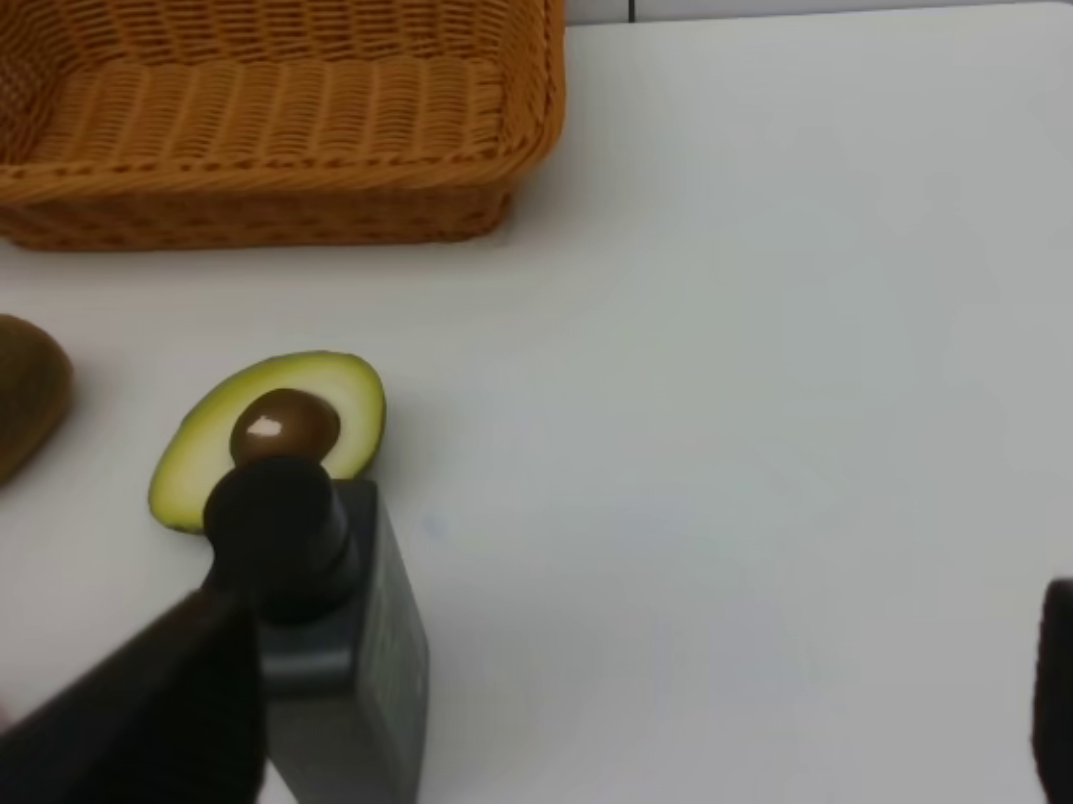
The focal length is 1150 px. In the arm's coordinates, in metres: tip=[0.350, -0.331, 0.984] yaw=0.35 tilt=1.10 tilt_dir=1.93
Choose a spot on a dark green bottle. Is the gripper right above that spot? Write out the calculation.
Dark green bottle: at (339, 651)
Spot straight below the gripper: below the picture
Gap right in the picture: about -0.080 m
Gap up in the picture: about 0.084 m
Picture right, in the arm's axes = (cos(yaw), sin(yaw)) = (cos(0.35), sin(0.35)) = (0.939, 0.343)
Picture up, in the arm's axes = (-sin(yaw), cos(yaw)) = (-0.343, 0.939)
Move = gap right * picture right + gap up * picture up = -0.080 * (0.939, 0.343) + 0.084 * (-0.343, 0.939) = (-0.104, 0.051) m
Goal = tip + move = (0.350, -0.331) + (-0.104, 0.051) = (0.246, -0.280) m
Distance to move = sqrt((-0.104)^2 + 0.051^2) = 0.116 m
Lined up (within 0.02 m)? 0.116 >= 0.02, so no
